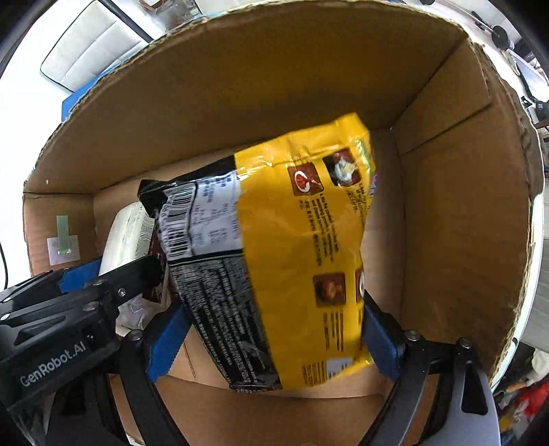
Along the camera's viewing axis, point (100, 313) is 6.3cm out.
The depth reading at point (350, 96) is 8.3cm.
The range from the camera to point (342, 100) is 8.6cm.
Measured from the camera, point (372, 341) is 7.8cm away.
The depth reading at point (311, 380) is 9.4cm.
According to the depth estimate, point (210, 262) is 8.1cm from the camera.
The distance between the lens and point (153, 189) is 8.3cm.
